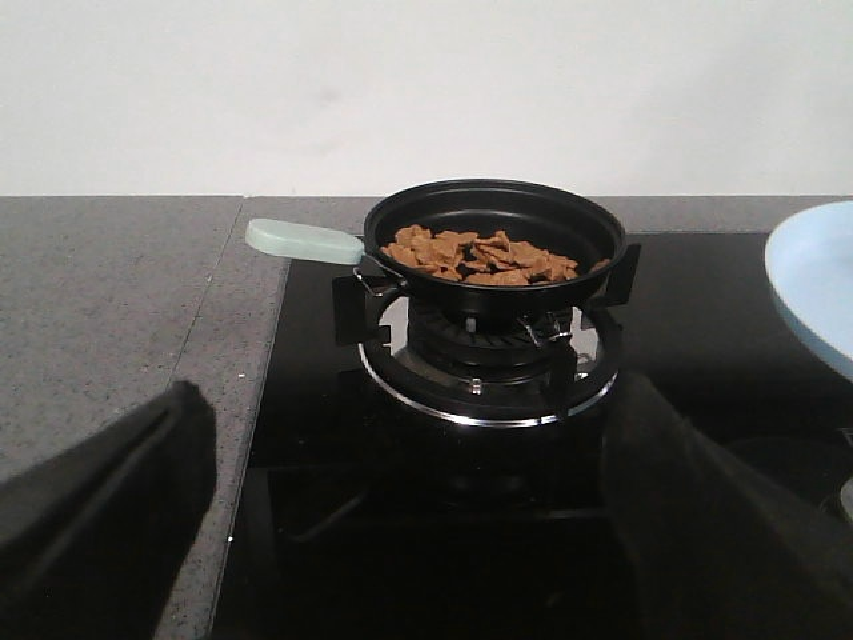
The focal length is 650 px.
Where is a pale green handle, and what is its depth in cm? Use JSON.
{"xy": [280, 239], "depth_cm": 32.8}
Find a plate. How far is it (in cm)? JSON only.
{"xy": [809, 247], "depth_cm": 35.1}
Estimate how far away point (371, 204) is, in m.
0.665
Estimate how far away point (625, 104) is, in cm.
65.5
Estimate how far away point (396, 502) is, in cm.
33.4
